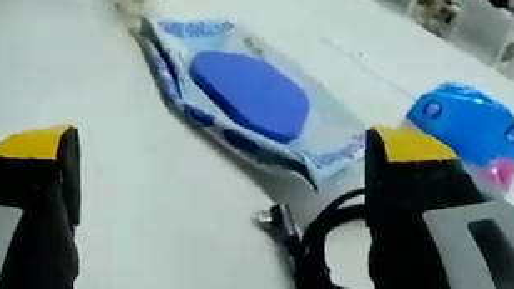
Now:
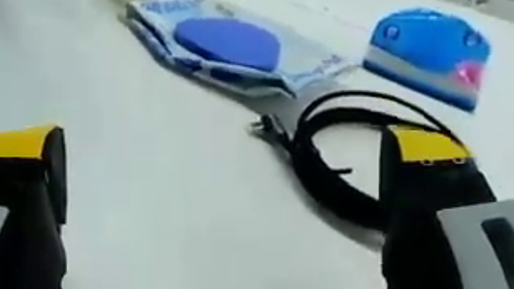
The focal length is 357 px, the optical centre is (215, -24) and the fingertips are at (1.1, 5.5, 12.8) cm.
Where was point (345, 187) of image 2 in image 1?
out of view
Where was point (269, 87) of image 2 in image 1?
[288, 170]
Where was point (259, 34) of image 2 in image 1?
[287, 87]
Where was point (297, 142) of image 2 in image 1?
[307, 245]
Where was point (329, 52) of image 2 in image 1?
[361, 126]
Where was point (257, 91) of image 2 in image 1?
[273, 169]
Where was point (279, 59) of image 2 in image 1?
[304, 127]
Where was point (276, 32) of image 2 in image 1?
[305, 88]
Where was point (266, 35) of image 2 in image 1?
[294, 91]
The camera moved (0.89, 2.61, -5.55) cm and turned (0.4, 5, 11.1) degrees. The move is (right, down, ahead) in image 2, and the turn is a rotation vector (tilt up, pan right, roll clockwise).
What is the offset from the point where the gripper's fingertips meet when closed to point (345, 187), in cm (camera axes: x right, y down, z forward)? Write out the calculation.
In image 1: out of view, so can't triangulate
Depth ~ 14.8 cm
Right of the camera ~ 6.5 cm
Down from the camera ~ 10.6 cm
Offset = (right, down, depth) - fingertips = (6.5, 10.6, 14.8) - (1.1, 5.5, 12.8) = (5.4, 5.1, 2.0) cm
Between the fingers? no
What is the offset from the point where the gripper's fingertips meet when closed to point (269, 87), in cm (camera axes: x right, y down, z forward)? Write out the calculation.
In image 1: (288, 170)
Lens distortion: too large to triangulate
Depth ~ 23.6 cm
Right of the camera ~ 3.7 cm
Down from the camera ~ 7.6 cm
Offset = (right, down, depth) - fingertips = (3.7, 7.6, 23.6) - (1.1, 5.5, 12.8) = (2.6, 2.1, 10.8) cm
Between the fingers? no
